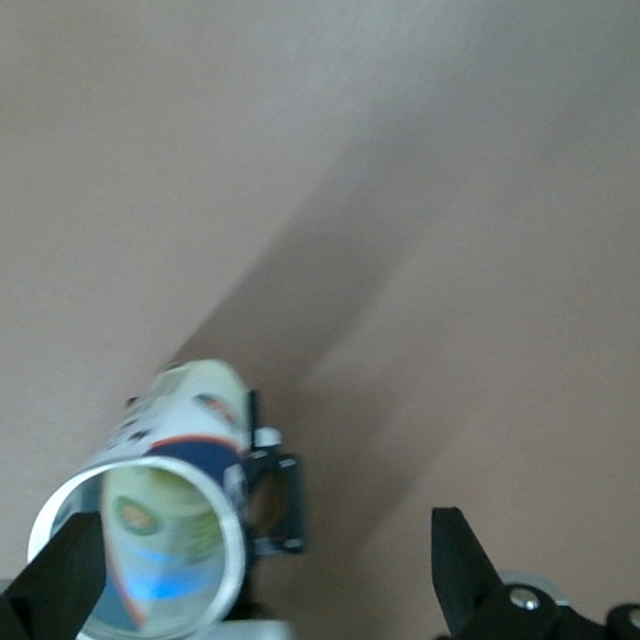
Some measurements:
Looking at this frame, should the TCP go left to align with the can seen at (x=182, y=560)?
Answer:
Yes.
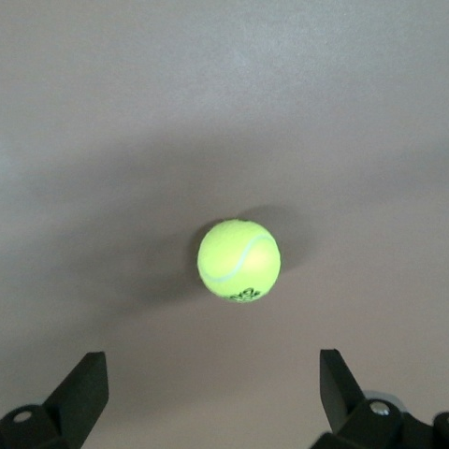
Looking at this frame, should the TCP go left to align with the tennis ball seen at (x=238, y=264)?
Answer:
No.
